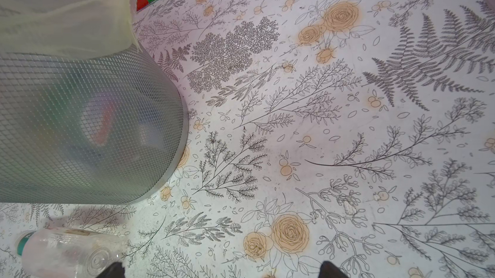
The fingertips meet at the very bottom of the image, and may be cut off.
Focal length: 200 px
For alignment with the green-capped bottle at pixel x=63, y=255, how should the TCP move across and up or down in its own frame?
Move the gripper 20.5 centimeters to the left and 12.7 centimeters down.
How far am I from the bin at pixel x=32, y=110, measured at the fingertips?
Something like 15.7 centimeters.
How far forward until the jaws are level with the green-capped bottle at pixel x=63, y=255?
That'd be 11.5 centimeters.
